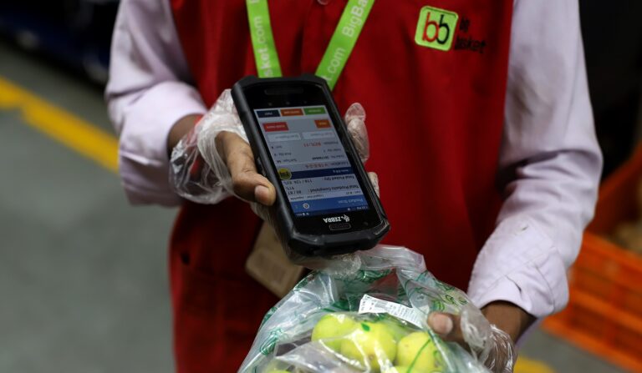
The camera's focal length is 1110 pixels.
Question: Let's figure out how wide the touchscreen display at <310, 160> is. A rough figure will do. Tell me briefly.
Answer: The touchscreen display at <310, 160> measures 6 centimetres across.

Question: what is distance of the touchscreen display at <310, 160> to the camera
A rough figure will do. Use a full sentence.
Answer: The distance from the camera to the touchscreen display at <310, 160> comes out to 94 centimetres.

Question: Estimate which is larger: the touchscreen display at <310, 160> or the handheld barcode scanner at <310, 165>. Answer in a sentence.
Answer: In actual size, the bigger of the handheld barcode scanner at <310, 165> and the touchscreen display at <310, 160> is the handheld barcode scanner.

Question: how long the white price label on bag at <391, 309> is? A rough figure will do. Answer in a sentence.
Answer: The maximum extent of the white price label on bag at <391, 309> is roughly 5 centimetres.

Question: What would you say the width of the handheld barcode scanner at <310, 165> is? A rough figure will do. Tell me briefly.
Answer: The handheld barcode scanner at <310, 165> measures 7 centimetres across.

